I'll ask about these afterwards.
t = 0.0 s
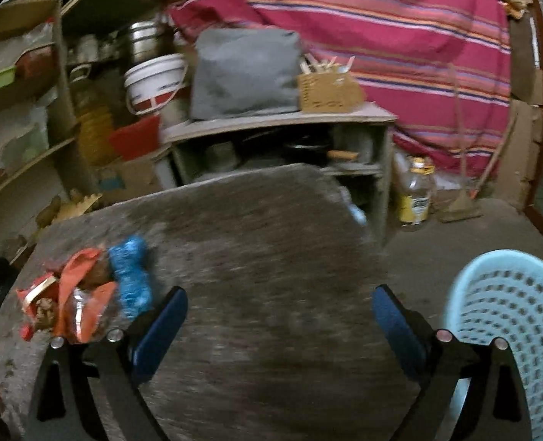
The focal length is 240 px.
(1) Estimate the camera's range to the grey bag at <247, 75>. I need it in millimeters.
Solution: 664 mm.
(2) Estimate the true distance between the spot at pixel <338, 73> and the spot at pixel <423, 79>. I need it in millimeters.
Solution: 588 mm.
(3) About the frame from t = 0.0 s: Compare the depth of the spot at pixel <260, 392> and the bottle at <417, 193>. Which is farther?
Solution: The bottle at <417, 193>.
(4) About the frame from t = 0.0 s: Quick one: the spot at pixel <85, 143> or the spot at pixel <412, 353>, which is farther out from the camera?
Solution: The spot at pixel <85, 143>.
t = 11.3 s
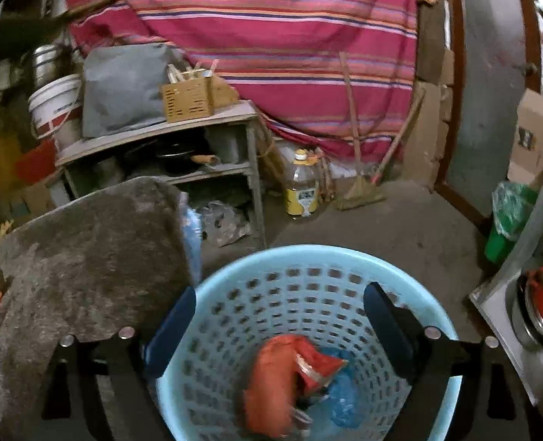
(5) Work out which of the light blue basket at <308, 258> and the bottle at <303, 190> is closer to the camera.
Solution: The light blue basket.
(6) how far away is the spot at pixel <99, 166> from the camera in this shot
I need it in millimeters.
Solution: 723 mm.
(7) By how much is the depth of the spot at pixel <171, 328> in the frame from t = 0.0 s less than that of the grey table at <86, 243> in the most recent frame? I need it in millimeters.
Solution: 188 mm.
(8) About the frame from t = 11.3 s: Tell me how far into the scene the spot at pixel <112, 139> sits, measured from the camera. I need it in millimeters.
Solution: 628 mm.
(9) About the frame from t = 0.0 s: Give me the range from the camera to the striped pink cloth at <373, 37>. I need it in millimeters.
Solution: 713 mm.
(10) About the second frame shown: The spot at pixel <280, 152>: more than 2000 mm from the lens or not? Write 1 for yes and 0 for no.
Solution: 0
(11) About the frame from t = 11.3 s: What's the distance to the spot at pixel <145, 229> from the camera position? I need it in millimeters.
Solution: 298 mm.
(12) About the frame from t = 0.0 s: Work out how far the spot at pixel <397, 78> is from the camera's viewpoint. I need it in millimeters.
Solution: 806 mm.
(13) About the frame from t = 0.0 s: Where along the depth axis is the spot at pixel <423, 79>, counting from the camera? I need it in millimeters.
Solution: 782 mm.
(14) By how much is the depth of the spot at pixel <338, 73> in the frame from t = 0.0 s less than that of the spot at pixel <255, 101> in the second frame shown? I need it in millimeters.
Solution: 392 mm.
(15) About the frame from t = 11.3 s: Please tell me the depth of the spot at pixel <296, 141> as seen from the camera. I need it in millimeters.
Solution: 1149 mm.
